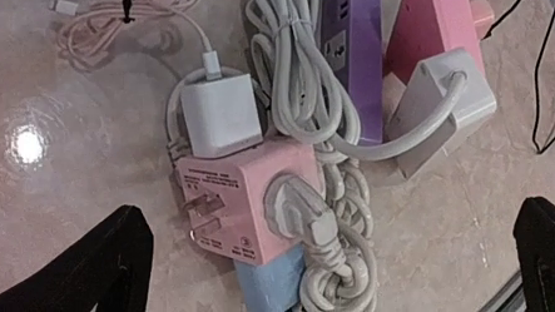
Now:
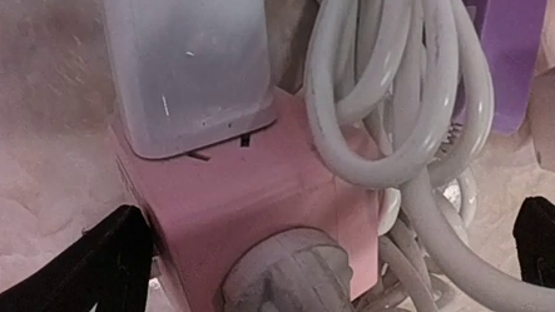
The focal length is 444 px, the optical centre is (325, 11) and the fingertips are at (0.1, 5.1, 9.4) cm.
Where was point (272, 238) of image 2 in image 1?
[281, 176]
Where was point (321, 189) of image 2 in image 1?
[294, 156]
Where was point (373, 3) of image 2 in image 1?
[298, 83]
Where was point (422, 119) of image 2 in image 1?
[330, 119]
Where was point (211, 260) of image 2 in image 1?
[259, 185]
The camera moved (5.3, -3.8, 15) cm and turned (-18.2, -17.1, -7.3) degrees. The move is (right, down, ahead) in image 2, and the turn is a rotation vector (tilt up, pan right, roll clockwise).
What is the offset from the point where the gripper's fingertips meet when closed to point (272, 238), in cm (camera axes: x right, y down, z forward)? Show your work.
Match in image 1: (281, 176)
Lens distortion: noticeable, but triangulation still works here
With the camera's turn undone = (281, 176) rotated by (18.2, 17.1, 7.3) degrees = (403, 30)
Parallax in y = 30 − 238 = -208 px
Pixels from centre = 30 − 11 = 19 px
Depth = (focal length × move down − pixels from centre × move ahead) ÷ parallax = (444 × (-3.8) − 19 × 15) ÷ (-208) = (-1687.2 − 285) ÷ (-208) = -1972.2 ÷ (-208) = 9.5 cm
Right of the camera ≈ -1.3 cm
Down from the camera ≈ 5.4 cm
Offset = (right, down, depth) − fingertips = (-1.3, 5.4, 9.5) − (0.1, 5.1, 9.4) = (-1.4, 0.3, 0.1) cm
Between the fingers? yes
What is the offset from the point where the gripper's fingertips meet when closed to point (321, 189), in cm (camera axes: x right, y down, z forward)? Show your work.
Match in image 1: (294, 156)
Lens distortion: small
With the camera's turn undone = (294, 156) rotated by (18.2, 17.1, 7.3) degrees = (418, 14)
Parallax in y = 14 − 189 = -175 px
Pixels from centre = 14 − 11 = 3 px
Depth = (focal length × move down − pixels from centre × move ahead) ÷ parallax = (444 × (-3.8) − 3 × 15) ÷ (-175) = (-1687.2 − 45) ÷ (-175) = -1732.2 ÷ (-175) = 9.9 cm
Right of the camera ≈ -0.1 cm
Down from the camera ≈ 4.2 cm
Offset = (right, down, depth) − fingertips = (-0.1, 4.2, 9.9) − (0.1, 5.1, 9.4) = (-0.2, -0.9, 0.5) cm
Between the fingers? maybe
